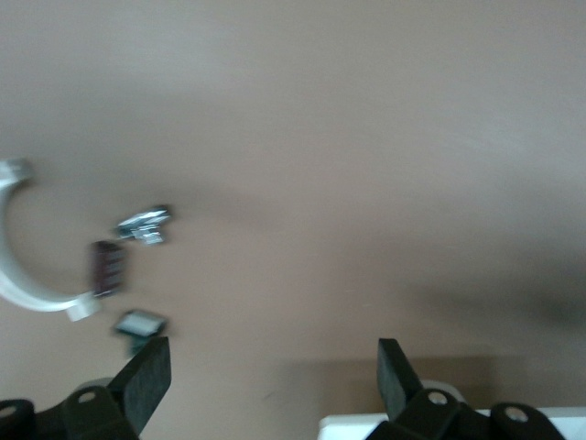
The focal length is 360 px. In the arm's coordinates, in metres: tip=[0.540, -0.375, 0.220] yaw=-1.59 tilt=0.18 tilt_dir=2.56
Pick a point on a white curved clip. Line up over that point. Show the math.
White curved clip: pixel (19, 289)
Spot straight below the gripper: (307, 230)
Offset right in the image: about -0.351 m
Offset up in the image: about -0.075 m
Image right, in the arm's axes = (cos(yaw), sin(yaw)) = (cos(-1.59), sin(-1.59)) = (-0.019, -1.000)
Image up, in the arm's axes = (-sin(yaw), cos(yaw)) = (1.000, -0.019)
Move = offset right * image right + offset up * image up = -0.351 * (-0.019, -1.000) + (-0.075) * (1.000, -0.019) = (-0.068, 0.352) m
Goal = tip + move = (0.540, -0.375) + (-0.068, 0.352) = (0.472, -0.023) m
Distance to move = sqrt((-0.068)^2 + 0.352^2) = 0.359 m
Lined up before the move (within 0.02 m)? 0.359 >= 0.02, so no
